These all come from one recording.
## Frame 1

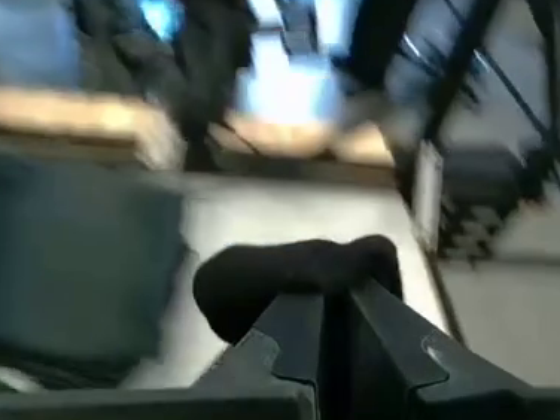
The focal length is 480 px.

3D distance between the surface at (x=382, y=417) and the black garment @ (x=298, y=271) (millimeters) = 33
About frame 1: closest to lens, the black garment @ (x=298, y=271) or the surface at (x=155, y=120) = black garment @ (x=298, y=271)
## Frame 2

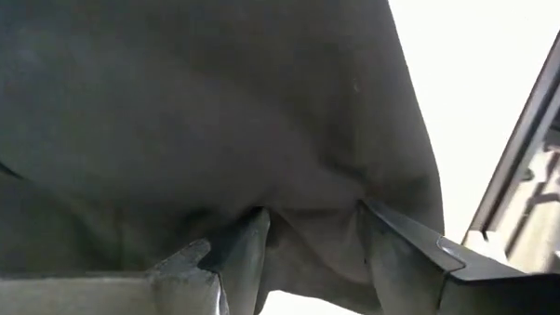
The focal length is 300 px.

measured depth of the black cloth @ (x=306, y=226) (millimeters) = 107
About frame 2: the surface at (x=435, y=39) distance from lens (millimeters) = 100
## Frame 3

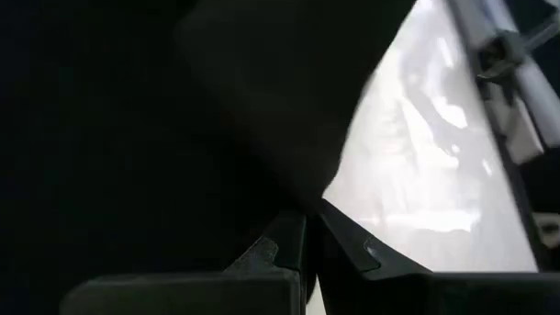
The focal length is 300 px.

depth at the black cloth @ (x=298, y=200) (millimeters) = 102
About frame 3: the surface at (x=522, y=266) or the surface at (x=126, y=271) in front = surface at (x=126, y=271)
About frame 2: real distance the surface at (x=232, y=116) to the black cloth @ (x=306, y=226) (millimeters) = 48
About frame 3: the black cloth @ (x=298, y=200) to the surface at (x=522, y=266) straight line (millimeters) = 312
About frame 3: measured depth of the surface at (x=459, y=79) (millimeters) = 375
